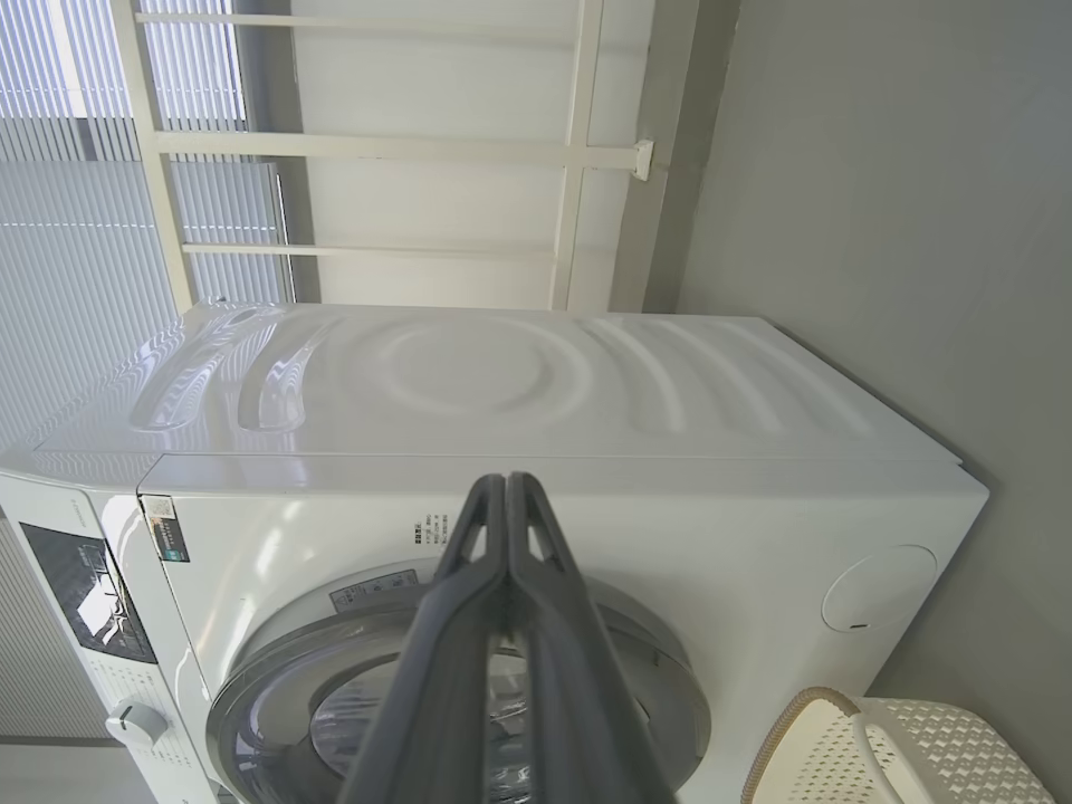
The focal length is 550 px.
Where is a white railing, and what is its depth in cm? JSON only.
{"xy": [572, 154], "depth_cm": 95.2}
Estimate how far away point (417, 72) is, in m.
0.95
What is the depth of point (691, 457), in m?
0.43
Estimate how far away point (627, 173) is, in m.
1.03
